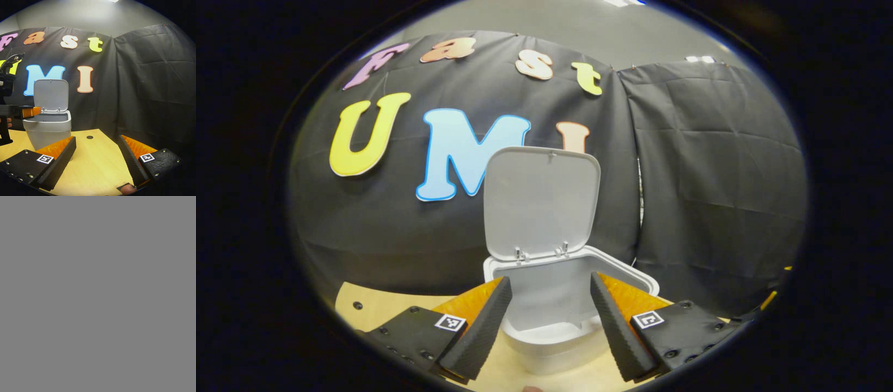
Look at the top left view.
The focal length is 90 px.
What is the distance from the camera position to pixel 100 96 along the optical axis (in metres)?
0.89

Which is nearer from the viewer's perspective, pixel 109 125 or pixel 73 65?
pixel 73 65

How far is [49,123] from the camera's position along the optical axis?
270 millimetres

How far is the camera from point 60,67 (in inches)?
27.25

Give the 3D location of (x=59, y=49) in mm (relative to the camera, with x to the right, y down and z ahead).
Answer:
(-381, -549, 671)

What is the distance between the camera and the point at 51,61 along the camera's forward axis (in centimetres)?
64.3

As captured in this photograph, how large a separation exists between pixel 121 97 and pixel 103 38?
0.95 meters

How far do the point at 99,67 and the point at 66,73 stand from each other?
36.2 cm

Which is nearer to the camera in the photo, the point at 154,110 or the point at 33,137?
the point at 33,137

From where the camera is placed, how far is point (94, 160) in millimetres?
384

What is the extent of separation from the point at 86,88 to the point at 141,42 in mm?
903

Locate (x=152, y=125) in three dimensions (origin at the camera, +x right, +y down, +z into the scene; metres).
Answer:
(0.535, 0.299, 0.684)

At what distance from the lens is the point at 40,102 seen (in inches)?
15.99

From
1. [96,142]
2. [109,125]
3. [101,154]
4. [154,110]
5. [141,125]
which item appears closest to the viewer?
[101,154]

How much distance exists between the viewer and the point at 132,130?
2.752 feet

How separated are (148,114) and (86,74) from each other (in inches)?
30.06

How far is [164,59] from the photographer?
576 mm

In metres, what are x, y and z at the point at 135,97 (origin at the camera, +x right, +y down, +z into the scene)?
(0.386, -0.004, 0.830)

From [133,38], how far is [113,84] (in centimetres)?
77.0

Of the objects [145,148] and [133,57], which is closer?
[145,148]

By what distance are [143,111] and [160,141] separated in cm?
41.8

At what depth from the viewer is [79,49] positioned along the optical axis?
777mm

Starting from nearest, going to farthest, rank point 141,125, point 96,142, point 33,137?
point 33,137
point 96,142
point 141,125
